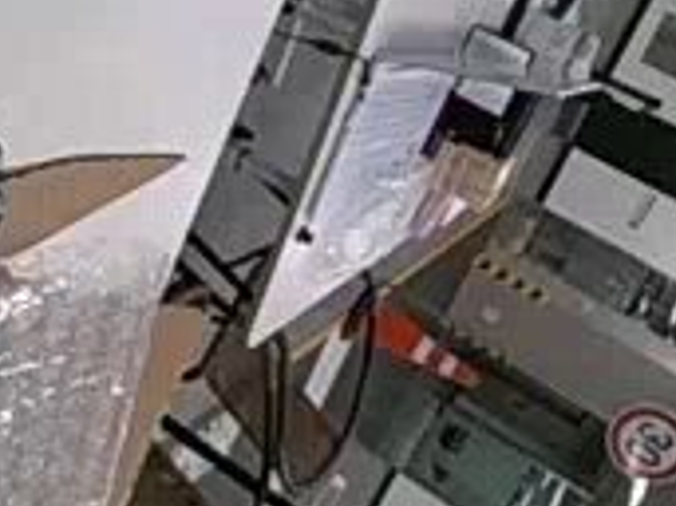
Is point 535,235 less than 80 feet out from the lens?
Yes.
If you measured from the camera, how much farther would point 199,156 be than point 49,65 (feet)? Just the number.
0.5
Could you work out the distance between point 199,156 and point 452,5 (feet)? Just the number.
2.5
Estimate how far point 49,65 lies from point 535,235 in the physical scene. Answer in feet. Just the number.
33.5
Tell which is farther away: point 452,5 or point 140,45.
point 452,5
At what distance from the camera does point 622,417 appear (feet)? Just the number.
15.7
